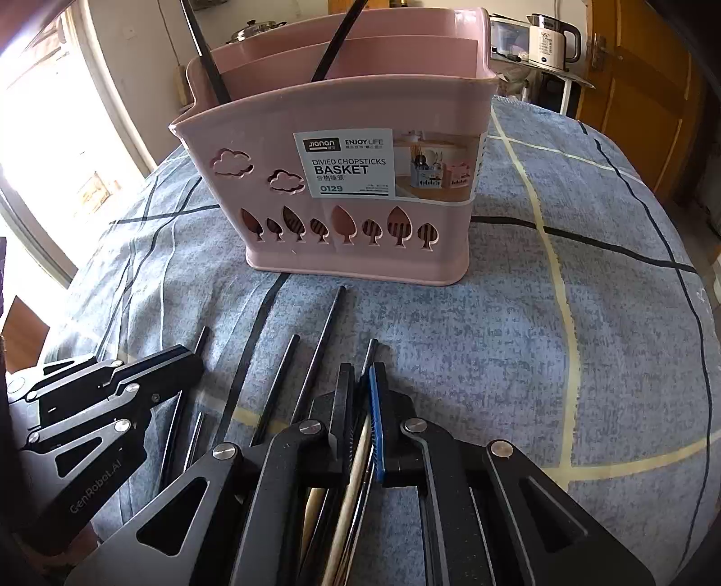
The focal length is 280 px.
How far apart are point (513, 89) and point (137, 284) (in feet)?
4.965

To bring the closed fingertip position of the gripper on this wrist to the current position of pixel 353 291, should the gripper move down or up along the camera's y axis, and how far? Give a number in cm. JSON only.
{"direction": "up", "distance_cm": 4.3}

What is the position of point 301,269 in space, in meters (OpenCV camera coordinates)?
(-0.035, -0.020, 0.165)

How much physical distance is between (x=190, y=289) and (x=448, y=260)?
0.170m

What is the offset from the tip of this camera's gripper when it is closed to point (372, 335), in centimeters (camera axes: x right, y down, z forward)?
(0.6, -2.0, 0.8)

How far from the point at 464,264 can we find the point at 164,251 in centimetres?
24.4

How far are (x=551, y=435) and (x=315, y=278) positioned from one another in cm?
15.2

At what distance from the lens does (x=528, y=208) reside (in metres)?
0.169

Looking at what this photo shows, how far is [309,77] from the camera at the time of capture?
0.101 m

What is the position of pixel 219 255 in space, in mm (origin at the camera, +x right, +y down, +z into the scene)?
(-105, -36, 188)

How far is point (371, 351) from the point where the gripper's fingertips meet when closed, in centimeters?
1.4

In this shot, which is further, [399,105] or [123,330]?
[123,330]

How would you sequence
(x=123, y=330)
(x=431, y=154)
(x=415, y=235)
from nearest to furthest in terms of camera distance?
(x=431, y=154), (x=415, y=235), (x=123, y=330)

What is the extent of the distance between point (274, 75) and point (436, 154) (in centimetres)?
9.5

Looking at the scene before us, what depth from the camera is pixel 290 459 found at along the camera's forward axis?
0.063 m

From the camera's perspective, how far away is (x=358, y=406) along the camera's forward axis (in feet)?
0.377

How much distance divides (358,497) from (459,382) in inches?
2.71

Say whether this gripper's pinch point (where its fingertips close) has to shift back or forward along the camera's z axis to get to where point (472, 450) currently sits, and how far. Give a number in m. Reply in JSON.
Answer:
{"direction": "back", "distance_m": 0.060}

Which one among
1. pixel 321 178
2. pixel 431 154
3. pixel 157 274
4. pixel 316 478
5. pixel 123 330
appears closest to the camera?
pixel 316 478

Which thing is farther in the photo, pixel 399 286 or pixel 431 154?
pixel 399 286

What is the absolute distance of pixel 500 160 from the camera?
0.683 feet

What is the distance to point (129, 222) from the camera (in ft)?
0.860

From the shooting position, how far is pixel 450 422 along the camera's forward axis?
0.109 meters

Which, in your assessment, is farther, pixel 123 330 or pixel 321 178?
pixel 123 330

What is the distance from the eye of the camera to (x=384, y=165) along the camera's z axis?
99mm

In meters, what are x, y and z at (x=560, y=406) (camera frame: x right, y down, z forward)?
(0.096, 0.049, 0.100)

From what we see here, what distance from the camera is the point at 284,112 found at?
0.271ft
